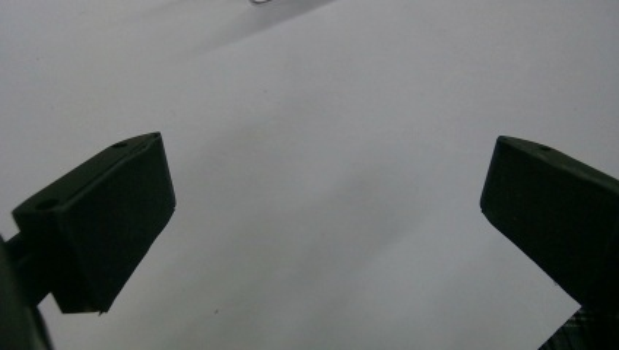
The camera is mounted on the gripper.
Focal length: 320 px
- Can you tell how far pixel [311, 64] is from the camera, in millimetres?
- Close to 230 mm.
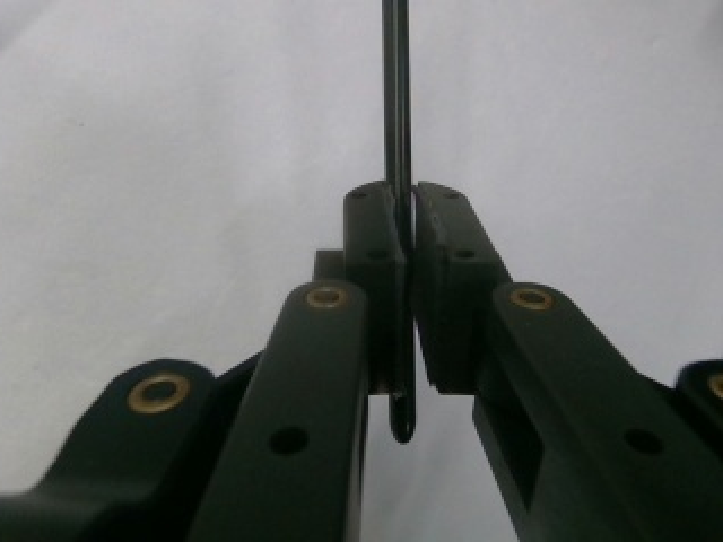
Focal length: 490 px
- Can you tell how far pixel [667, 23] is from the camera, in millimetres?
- Close to 205 mm.
